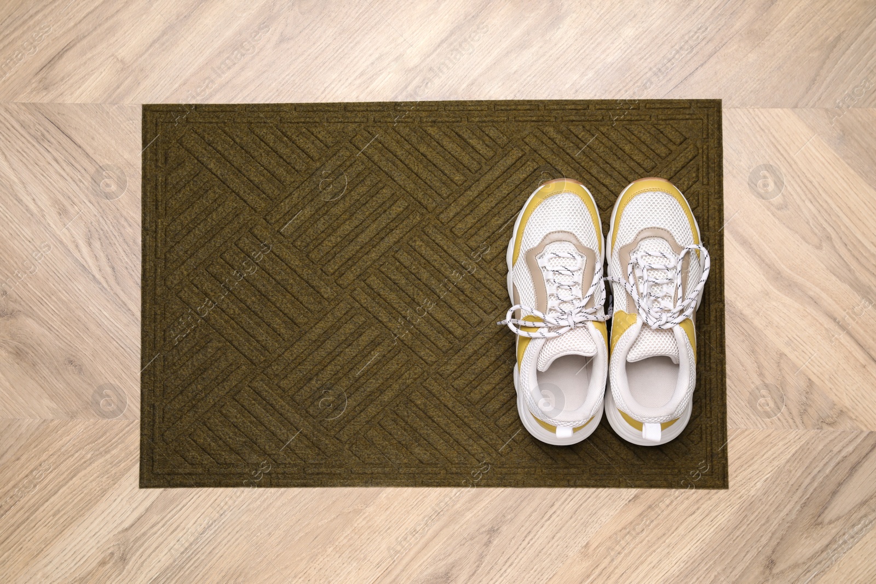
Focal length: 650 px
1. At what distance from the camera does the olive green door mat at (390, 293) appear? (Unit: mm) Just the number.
691
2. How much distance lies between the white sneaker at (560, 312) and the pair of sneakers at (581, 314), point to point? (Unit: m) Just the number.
0.021
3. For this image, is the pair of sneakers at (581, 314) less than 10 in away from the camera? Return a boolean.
false
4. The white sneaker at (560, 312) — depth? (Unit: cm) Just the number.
65.5
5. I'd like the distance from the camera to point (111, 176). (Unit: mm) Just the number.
700
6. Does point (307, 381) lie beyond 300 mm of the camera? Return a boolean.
true
